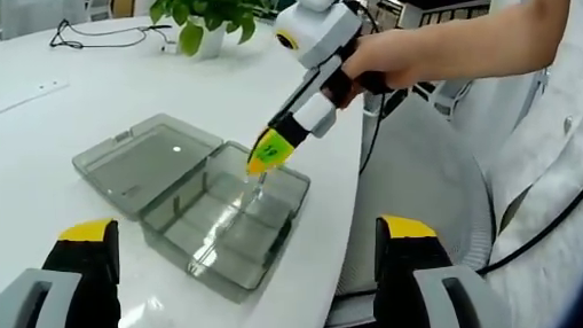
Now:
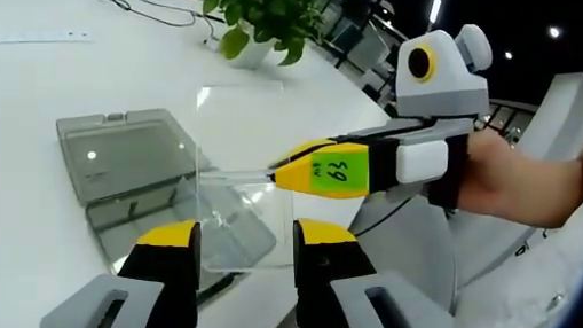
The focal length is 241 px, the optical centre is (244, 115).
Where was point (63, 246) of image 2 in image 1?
[129, 268]
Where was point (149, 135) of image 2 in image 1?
[159, 140]
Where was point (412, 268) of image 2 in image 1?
[431, 160]
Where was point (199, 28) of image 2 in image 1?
[152, 39]
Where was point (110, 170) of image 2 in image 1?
[140, 181]
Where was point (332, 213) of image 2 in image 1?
[341, 148]
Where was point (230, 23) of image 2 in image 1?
[180, 23]
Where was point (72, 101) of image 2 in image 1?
[74, 141]
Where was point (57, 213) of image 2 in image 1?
hidden
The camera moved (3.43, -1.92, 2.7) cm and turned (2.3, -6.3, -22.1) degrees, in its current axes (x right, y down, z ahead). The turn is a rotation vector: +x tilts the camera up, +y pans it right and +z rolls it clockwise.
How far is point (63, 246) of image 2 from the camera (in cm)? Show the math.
In image 1: (129, 268)
Lens distortion: too large to triangulate
Estimated depth ≈ 15.0 cm
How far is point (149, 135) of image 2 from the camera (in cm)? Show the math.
In image 1: (159, 140)
Lens distortion: small
With the camera's turn undone = (159, 140) rotated by (-2.3, 6.3, 22.1) degrees = (182, 121)
Shift in x = 182 − 149 = 33 px
Pixels from centre = 182 − 244 = -62 px
Depth = (focal length × move right − pixels from centre × move ahead) ÷ shift = (241 × 3.43 − (-62) × 2.7) ÷ 33 = (826.63 − (-167.4)) ÷ 33 = 994.03 ÷ 33 = 30.1 cm
